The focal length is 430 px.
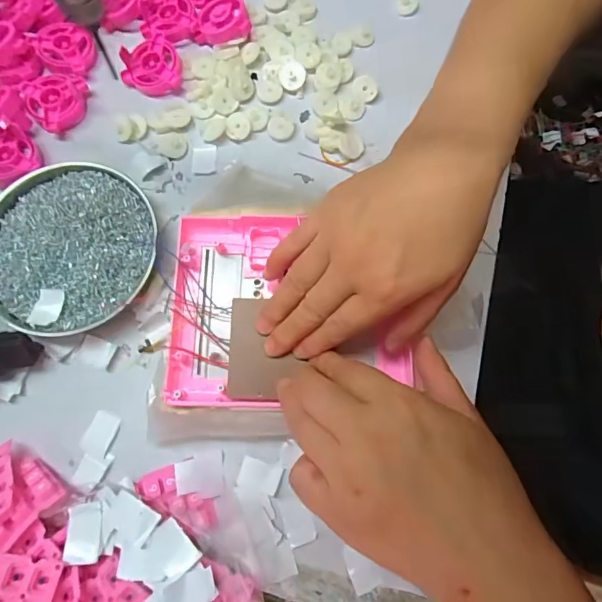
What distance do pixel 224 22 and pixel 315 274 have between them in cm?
27.7

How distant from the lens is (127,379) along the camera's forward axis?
1.056ft

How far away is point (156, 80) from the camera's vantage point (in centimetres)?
36.6

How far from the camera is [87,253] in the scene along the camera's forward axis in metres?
0.333

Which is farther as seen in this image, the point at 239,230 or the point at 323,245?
the point at 239,230

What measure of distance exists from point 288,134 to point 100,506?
31.1 cm

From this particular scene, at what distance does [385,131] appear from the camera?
370 mm

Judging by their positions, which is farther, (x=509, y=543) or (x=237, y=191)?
(x=237, y=191)

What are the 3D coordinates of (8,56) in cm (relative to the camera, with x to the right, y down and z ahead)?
(-25.2, -21.1, 35.1)

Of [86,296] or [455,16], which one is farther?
[455,16]

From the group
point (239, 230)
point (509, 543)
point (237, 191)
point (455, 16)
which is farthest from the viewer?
point (455, 16)

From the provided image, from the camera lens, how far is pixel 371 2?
40.4 centimetres

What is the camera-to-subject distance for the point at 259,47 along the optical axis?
0.383 m

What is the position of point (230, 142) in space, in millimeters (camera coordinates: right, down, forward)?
(-62, -139, 364)

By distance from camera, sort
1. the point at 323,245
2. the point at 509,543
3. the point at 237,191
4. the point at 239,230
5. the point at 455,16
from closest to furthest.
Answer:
the point at 509,543 → the point at 323,245 → the point at 239,230 → the point at 237,191 → the point at 455,16

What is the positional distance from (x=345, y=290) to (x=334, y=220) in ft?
0.134

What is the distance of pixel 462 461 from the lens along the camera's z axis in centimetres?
20.2

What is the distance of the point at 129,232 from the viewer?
336mm

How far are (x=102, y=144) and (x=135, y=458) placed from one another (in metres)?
0.260

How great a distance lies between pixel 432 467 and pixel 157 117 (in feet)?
1.127

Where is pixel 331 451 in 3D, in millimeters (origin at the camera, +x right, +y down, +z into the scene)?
(15, 74, 218)

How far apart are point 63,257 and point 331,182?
0.225 metres

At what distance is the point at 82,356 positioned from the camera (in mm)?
323
